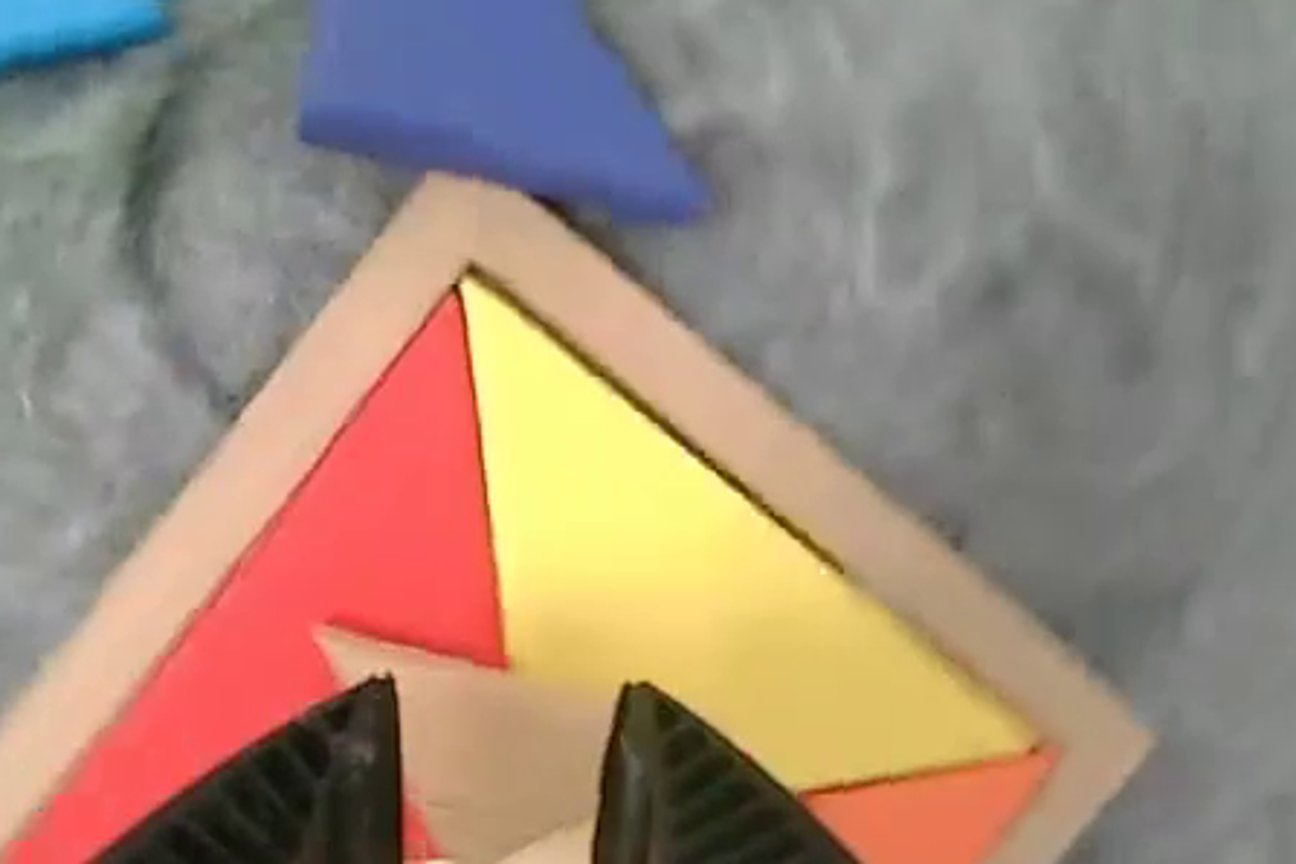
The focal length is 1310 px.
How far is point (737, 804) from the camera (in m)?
0.11
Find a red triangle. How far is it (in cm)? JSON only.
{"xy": [378, 546], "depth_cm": 15.9}
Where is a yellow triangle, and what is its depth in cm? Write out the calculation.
Pixel: (642, 572)
Endpoints: (606, 686), (754, 504)
Apparent size = √((754 - 606)² + (686 - 504)²) = 235 px
Real size ≈ 2.9 cm
Depth = focal length · real size / apparent size = 1310 · 2.9 / 235 = 16.2 cm
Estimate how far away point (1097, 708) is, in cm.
17.8
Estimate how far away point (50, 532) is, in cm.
16.2
